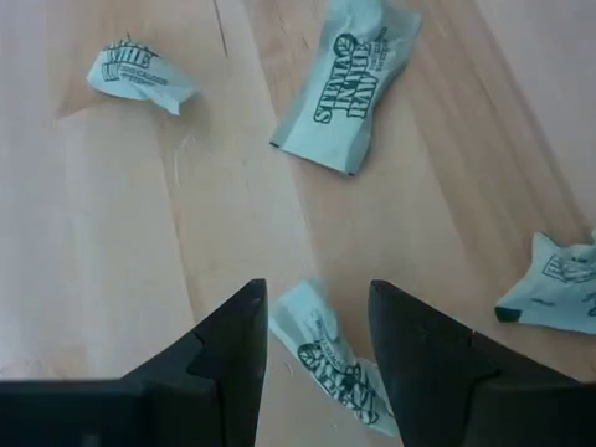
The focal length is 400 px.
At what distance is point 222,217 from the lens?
13.8 cm

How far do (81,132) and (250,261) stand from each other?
0.294 ft

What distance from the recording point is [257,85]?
145 mm

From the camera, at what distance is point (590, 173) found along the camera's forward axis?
11.8cm

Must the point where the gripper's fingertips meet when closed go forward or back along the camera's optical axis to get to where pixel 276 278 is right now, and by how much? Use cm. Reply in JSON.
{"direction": "forward", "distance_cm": 2.1}

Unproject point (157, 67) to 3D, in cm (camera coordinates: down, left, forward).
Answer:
(-5.3, 4.8, 13.5)

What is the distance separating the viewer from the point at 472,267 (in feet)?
0.392

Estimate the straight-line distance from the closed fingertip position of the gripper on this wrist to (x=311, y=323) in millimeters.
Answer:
15

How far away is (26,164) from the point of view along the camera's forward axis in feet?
0.526

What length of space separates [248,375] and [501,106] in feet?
0.360

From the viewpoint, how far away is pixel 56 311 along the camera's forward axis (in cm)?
14.5

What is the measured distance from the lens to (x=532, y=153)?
122 millimetres

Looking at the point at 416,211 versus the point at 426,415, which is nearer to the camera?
the point at 426,415

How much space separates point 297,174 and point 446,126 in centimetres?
5.0

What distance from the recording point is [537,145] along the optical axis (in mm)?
122

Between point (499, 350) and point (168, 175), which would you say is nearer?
point (499, 350)

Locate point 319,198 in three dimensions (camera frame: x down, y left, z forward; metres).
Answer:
(-0.008, -0.007, 0.133)

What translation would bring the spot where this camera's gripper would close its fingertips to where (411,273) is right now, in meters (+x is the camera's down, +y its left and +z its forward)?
(-0.005, -0.028, 0.013)

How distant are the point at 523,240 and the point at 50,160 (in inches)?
6.81

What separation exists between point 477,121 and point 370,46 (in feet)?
0.136

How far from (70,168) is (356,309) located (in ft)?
0.403

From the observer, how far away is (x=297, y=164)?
0.448 feet

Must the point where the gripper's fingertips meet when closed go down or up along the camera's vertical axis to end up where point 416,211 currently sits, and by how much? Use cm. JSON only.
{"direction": "up", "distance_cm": 2.4}

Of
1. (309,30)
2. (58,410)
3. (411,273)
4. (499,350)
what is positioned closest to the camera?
(58,410)

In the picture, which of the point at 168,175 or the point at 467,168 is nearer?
the point at 467,168

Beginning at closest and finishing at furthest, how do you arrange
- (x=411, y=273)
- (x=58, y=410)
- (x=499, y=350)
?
(x=58, y=410)
(x=499, y=350)
(x=411, y=273)

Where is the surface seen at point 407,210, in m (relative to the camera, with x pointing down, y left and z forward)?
(-0.004, -0.034, 0.126)
